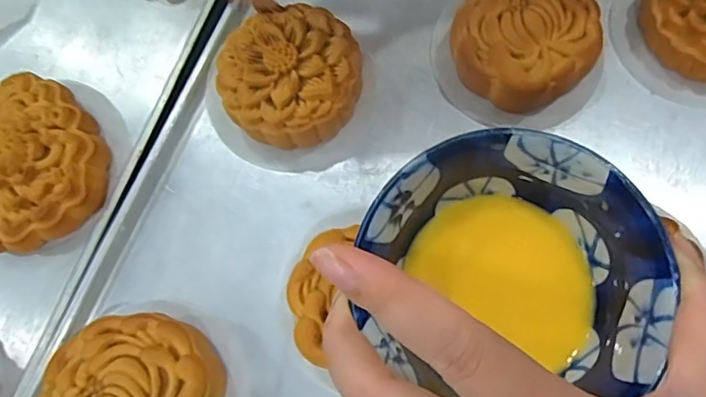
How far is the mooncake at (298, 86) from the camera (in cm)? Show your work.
Endpoints: (289, 4), (289, 151)
Real span: about 8.0 cm
Span in pixels = 151 - 4 = 147 px
Focal length: about 560 px
Depth = focal length * real span / span in pixels = 560 * 8.0 / 147 = 30.5 cm
